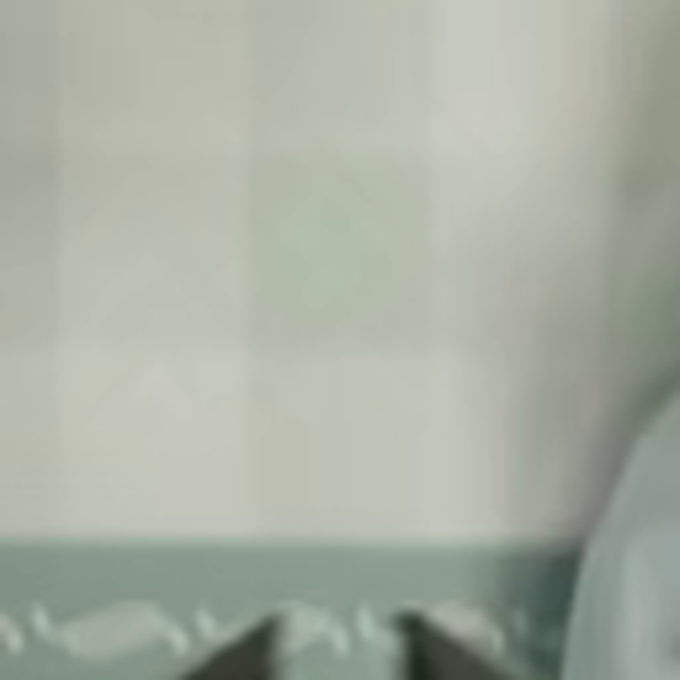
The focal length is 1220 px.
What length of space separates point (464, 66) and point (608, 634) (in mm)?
134

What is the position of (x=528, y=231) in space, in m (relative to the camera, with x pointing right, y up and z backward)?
(0.044, 0.025, -0.284)

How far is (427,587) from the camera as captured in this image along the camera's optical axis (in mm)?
281

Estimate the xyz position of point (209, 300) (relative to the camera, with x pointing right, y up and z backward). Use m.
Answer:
(-0.029, 0.009, -0.276)

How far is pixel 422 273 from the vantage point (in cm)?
28.1

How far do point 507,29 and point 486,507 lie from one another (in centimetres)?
11.0

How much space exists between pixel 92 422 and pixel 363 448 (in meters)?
0.06

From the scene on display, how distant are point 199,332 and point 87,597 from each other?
0.07 metres

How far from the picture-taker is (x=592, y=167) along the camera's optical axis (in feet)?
0.94

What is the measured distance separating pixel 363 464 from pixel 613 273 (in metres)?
0.07

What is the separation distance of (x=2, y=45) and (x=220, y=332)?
0.08 metres

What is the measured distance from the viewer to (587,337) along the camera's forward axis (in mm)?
286

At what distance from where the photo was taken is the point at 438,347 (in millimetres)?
282

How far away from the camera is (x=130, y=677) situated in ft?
0.90

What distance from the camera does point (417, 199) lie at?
281 millimetres

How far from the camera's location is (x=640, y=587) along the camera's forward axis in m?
0.27

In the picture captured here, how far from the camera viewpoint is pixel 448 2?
279 mm

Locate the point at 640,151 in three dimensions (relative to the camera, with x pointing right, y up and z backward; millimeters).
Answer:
(70, 44, -286)
